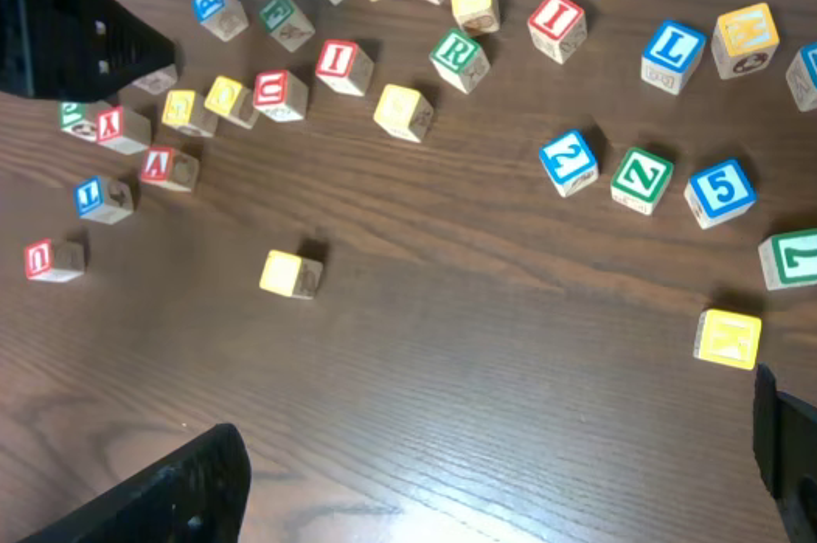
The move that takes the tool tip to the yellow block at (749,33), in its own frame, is seventeen centimetres to the right, seven centimetres up and twenty-eight centimetres forward.
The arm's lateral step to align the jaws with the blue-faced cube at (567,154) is five centimetres to the right.
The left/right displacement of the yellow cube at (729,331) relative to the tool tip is fourteen centimetres to the right.
